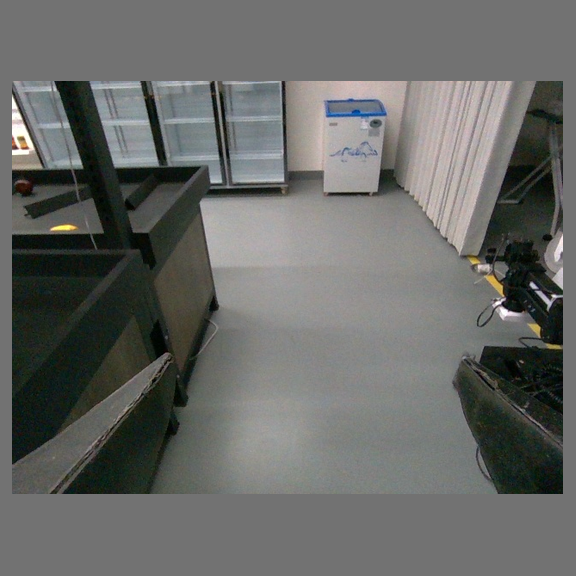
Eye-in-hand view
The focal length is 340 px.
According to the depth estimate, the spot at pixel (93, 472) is 6 centimetres from the camera.
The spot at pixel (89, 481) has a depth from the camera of 6 centimetres.
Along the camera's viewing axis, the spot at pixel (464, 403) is 10 centimetres out.
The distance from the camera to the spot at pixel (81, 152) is 80 centimetres.
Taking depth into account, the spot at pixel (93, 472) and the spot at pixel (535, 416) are 9 centimetres apart.
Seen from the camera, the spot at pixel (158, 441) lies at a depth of 9 centimetres.
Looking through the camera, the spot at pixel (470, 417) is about 9 centimetres away.
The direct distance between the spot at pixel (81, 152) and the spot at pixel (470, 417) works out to 96 centimetres.
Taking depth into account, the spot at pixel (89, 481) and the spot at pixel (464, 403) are 9 centimetres apart.
